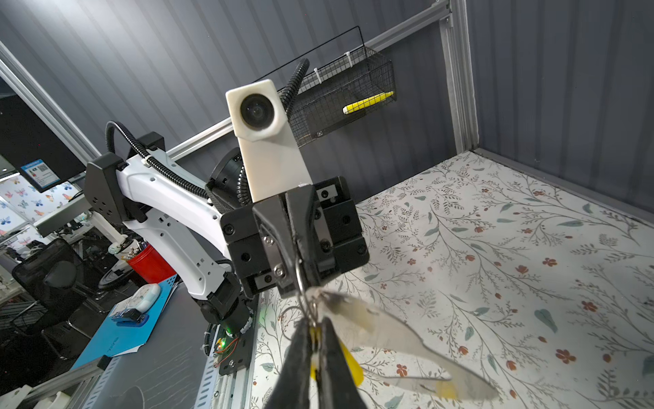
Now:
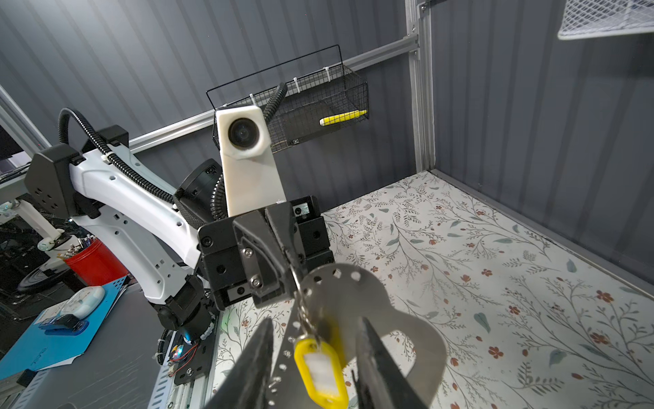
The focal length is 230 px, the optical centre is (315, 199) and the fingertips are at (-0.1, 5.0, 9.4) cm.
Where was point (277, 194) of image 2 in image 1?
[301, 177]
